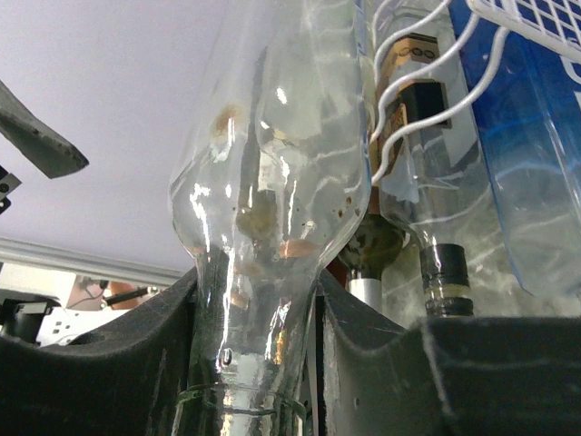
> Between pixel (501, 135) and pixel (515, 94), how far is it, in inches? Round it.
1 inch.
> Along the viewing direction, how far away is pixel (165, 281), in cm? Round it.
82 centimetres.
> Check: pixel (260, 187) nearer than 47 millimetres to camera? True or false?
False.
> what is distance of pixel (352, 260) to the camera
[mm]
356 millimetres.
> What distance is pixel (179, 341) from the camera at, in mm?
85 millimetres.
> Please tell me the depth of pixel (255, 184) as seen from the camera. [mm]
107 millimetres.
